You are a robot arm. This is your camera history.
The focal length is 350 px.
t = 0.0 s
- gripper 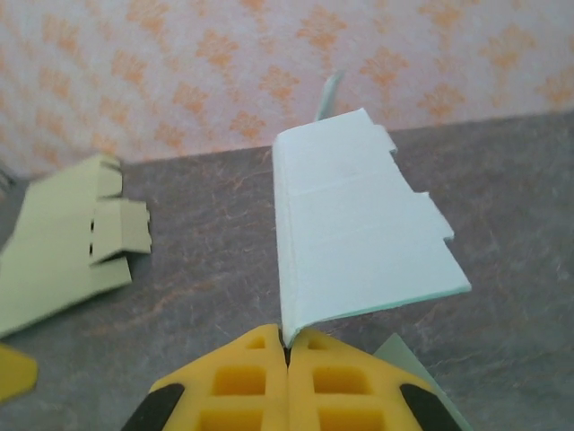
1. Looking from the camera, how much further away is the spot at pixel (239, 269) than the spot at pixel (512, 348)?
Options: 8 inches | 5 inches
5 inches
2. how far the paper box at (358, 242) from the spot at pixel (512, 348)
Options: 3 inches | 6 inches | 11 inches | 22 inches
11 inches
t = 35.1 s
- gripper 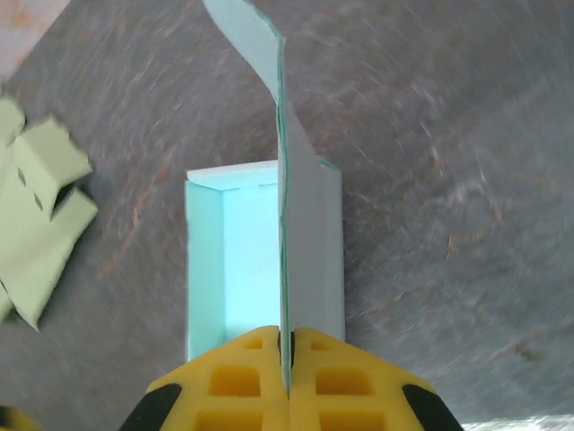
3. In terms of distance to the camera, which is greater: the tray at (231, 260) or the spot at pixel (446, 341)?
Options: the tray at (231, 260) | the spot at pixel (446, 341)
the tray at (231, 260)
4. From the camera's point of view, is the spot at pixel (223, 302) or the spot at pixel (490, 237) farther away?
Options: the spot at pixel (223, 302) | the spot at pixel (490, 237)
the spot at pixel (223, 302)
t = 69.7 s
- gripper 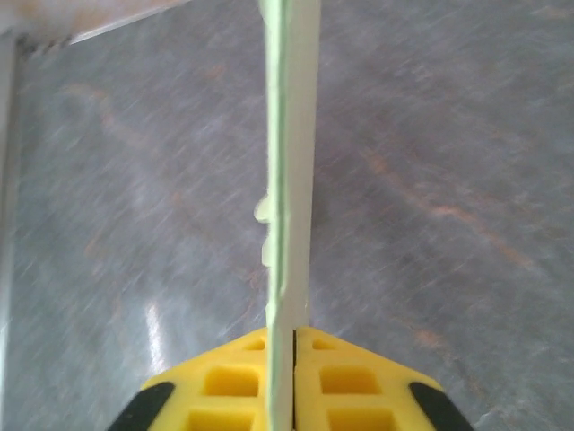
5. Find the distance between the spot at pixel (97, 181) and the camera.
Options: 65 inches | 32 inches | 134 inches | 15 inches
15 inches
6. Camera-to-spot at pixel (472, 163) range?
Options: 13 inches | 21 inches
13 inches
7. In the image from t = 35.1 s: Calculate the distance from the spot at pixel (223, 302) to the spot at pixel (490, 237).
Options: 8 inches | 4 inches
8 inches
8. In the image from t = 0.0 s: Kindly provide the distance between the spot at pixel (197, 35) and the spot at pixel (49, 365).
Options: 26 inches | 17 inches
17 inches
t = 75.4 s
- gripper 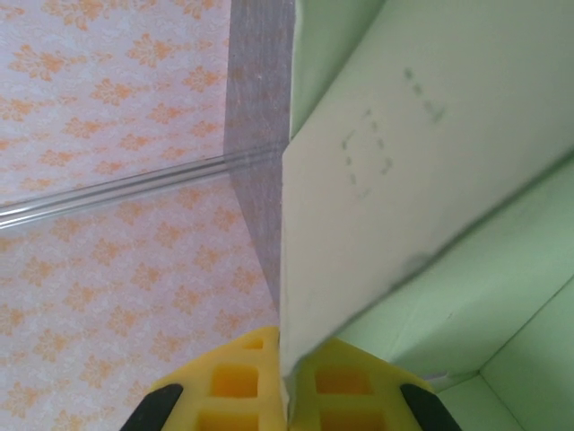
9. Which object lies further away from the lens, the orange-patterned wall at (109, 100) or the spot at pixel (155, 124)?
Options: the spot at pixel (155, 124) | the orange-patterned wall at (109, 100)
the spot at pixel (155, 124)
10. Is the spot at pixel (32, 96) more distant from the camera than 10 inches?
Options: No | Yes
Yes
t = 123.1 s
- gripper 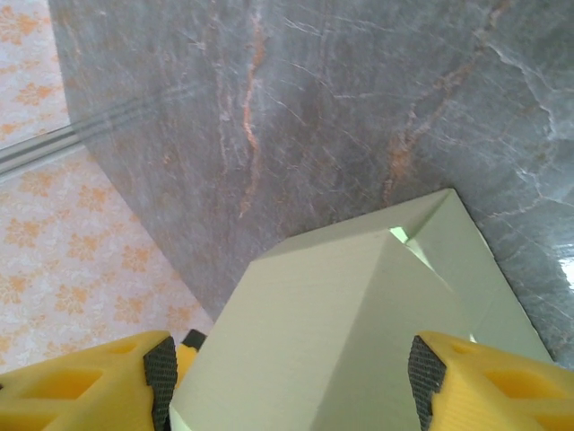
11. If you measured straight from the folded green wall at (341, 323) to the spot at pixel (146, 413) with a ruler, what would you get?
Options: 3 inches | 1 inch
3 inches
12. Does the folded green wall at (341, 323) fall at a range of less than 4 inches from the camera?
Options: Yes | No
No
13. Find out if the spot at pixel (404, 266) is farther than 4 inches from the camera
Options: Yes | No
Yes
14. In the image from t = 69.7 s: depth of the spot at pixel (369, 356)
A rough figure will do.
3 inches
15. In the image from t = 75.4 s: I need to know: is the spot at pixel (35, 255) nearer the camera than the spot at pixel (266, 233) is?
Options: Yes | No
No
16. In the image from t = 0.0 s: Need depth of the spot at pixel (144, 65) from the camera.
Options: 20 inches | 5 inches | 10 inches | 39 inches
20 inches
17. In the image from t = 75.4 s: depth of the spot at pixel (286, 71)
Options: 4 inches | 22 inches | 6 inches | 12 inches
12 inches
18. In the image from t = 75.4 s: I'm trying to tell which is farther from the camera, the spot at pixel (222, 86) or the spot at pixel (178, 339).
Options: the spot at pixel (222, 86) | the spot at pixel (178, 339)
the spot at pixel (178, 339)
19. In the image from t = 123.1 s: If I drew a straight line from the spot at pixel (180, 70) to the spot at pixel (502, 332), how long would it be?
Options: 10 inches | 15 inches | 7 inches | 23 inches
10 inches
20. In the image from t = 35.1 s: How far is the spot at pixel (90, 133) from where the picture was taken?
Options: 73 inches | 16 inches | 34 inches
16 inches
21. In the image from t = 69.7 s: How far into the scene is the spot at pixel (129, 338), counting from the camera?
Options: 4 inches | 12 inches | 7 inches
12 inches
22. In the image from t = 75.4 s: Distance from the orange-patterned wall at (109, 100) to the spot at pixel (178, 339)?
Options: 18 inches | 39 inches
18 inches
